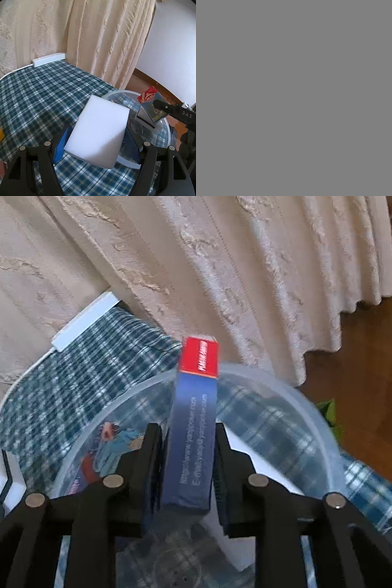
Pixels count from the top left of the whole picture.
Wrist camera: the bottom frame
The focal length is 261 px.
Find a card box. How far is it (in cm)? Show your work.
Location: (193, 427)
Endpoints: (169, 423), (215, 426)
Size in pixels = √((215 - 169)² + (426 - 423)²) = 46 px
Physical size ≈ 1.8 cm
Depth = focal length × physical size / size in pixels = 261 × 1.8 / 46 = 10.2 cm
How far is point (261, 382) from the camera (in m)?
0.174
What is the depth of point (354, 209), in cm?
71.4
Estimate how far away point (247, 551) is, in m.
0.104
